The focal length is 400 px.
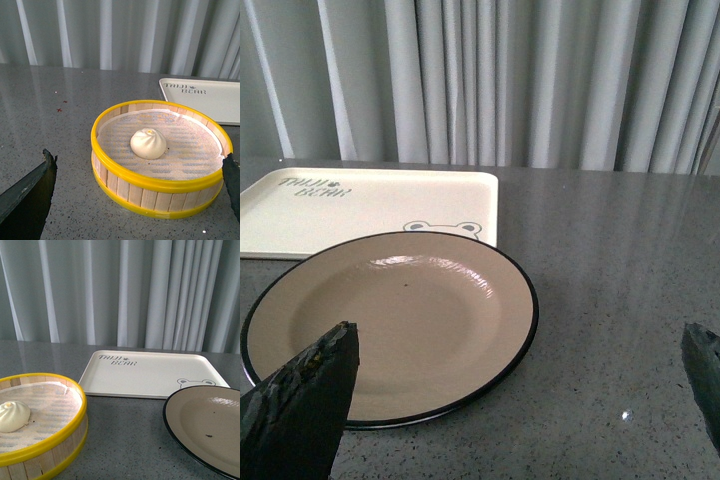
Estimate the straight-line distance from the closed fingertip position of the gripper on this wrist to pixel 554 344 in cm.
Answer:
25.2

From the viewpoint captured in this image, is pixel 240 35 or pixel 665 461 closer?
pixel 665 461

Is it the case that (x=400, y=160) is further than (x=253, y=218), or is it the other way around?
(x=400, y=160)

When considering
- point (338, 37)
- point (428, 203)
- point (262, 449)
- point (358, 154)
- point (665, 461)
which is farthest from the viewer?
point (358, 154)

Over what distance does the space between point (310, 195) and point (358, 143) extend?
0.163 meters

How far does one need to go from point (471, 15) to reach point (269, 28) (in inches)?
12.67

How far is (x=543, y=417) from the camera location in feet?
0.901

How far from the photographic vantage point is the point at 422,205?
0.564 meters

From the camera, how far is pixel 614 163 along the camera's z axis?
2.373 feet

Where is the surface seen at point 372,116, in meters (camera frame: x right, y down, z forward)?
(-0.188, -0.217, 0.698)

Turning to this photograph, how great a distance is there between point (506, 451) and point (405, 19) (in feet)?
1.968

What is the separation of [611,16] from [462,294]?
494 mm

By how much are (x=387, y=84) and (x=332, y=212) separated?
268 millimetres

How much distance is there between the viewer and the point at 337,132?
2.440ft

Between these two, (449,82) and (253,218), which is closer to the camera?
(253,218)

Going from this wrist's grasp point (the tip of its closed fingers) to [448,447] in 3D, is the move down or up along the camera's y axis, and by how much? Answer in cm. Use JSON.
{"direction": "down", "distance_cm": 11.1}

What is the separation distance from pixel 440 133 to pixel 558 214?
26.6 cm

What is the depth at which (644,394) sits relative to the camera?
0.294 metres

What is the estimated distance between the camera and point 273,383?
74 millimetres

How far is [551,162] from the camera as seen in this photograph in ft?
2.316

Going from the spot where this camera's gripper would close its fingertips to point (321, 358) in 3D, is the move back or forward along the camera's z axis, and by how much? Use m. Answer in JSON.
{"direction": "back", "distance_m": 0.018}

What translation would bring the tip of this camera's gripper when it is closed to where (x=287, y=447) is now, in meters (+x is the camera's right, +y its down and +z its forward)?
(-0.043, 0.014, -0.028)

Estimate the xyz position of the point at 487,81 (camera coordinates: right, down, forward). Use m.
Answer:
(0.012, -0.251, 0.631)

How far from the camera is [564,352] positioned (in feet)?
1.079

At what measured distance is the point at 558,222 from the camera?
536 millimetres

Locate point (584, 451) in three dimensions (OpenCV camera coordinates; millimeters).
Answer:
(67, 137, 254)

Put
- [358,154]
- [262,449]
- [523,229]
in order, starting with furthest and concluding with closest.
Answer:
[358,154] > [523,229] > [262,449]
